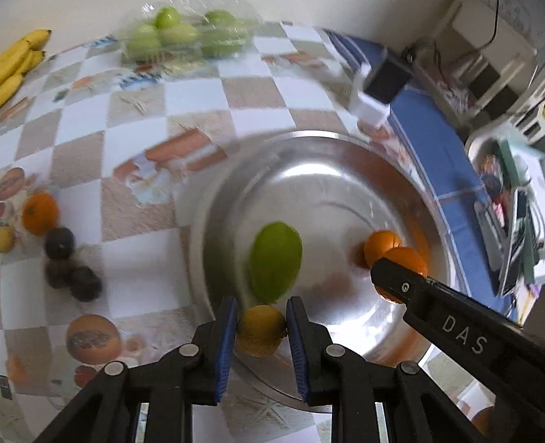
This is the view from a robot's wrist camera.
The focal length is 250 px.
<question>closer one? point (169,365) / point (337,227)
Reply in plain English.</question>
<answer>That would be point (169,365).</answer>
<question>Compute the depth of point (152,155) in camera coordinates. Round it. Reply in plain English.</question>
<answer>Roughly 0.20 m.</answer>
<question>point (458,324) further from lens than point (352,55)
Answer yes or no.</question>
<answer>no</answer>
